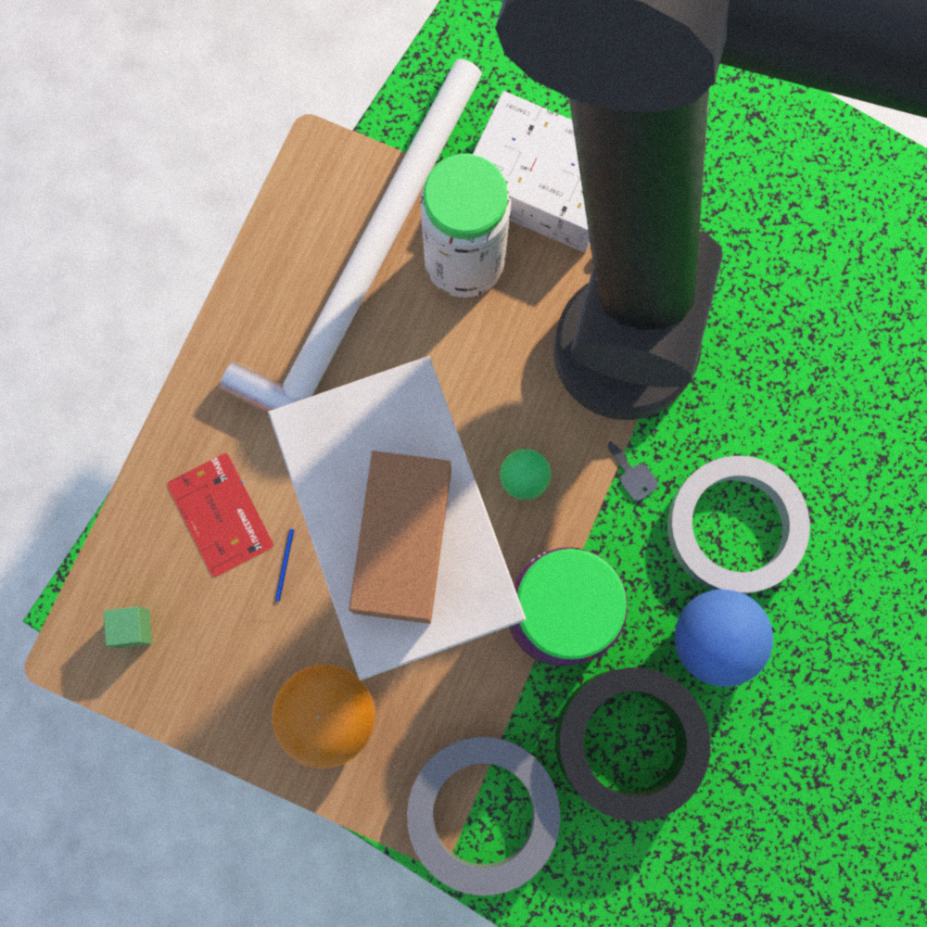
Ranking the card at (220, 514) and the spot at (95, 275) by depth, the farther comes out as the spot at (95, 275).
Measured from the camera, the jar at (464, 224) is 0.910 m away.
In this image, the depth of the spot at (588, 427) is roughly 1.036 m.
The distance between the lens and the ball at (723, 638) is 0.936 m.
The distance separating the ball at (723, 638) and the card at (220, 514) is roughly 0.401 m.
